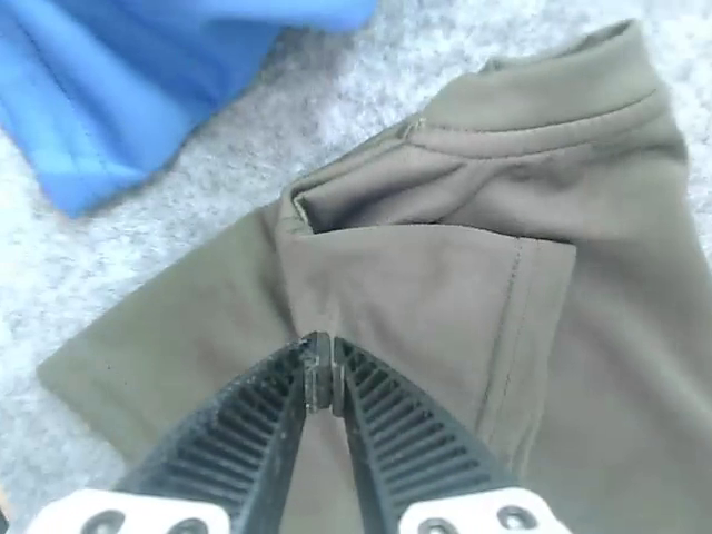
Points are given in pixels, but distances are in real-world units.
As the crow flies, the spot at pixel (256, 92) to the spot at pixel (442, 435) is 11.4 cm.
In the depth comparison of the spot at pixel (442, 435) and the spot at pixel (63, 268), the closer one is the spot at pixel (442, 435).
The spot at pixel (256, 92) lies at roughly 15.4 cm from the camera.
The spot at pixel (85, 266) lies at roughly 16.2 cm from the camera.
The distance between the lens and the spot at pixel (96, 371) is 16.4 cm.
